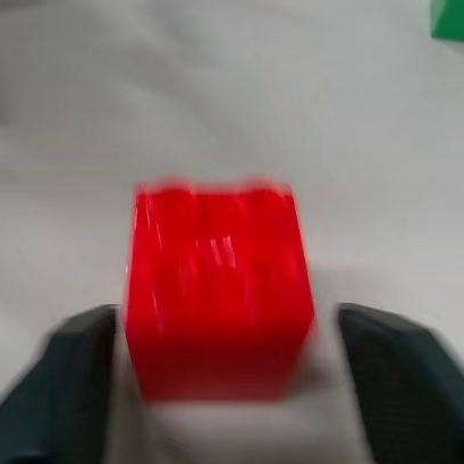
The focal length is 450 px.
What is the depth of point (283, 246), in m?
0.09
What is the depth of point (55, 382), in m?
0.07
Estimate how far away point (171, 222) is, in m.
0.10
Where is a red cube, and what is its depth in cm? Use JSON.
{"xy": [220, 312], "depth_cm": 8.4}
